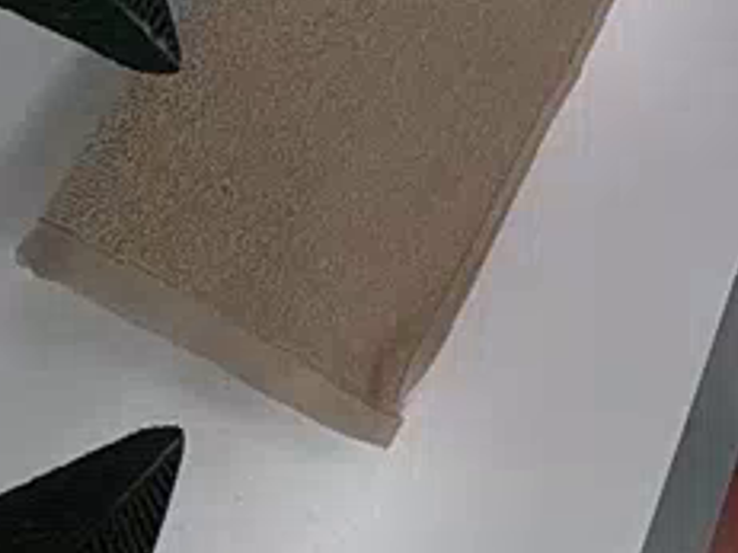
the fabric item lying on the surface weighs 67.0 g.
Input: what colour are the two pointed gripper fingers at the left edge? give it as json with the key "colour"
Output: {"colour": "black"}
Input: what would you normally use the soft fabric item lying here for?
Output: it's used for drying hands, skin or dishes.
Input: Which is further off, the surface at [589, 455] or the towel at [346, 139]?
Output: the surface at [589, 455]
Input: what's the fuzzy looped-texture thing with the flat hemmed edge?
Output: a towel
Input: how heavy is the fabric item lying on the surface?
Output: 67.0 g
